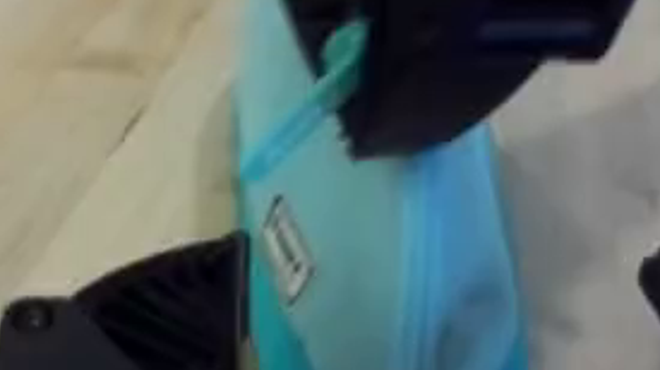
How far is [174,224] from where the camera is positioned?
1.088 feet

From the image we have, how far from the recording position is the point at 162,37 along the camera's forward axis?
45.1cm

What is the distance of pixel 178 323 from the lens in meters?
0.152

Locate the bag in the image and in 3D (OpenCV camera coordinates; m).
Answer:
(392, 291), at (0.015, 0.026, 0.211)

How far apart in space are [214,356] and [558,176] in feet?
0.872

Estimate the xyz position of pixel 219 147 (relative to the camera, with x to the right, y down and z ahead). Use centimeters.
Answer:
(-4.8, -1.6, 37.6)

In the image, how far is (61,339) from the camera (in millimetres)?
139

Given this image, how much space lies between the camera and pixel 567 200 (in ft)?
1.214

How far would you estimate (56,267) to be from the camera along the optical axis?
306 mm

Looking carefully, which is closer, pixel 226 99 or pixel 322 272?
pixel 322 272

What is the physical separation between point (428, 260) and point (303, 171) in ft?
0.146

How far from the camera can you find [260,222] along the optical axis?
242 millimetres

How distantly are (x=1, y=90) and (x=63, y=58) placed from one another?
0.128 feet

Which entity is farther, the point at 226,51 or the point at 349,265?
the point at 226,51

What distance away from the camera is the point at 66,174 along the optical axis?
350 millimetres

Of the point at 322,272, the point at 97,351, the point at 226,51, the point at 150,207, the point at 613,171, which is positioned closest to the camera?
the point at 97,351

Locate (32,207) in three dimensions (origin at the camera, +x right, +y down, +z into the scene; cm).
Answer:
(-11.6, 0.9, 33.1)

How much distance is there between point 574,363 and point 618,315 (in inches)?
1.25
